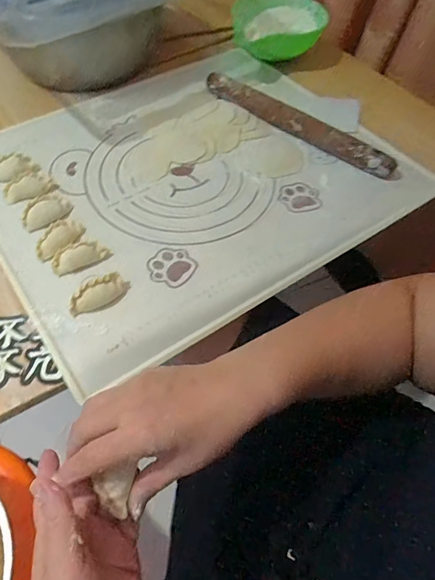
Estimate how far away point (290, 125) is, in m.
0.53
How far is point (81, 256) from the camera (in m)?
0.42
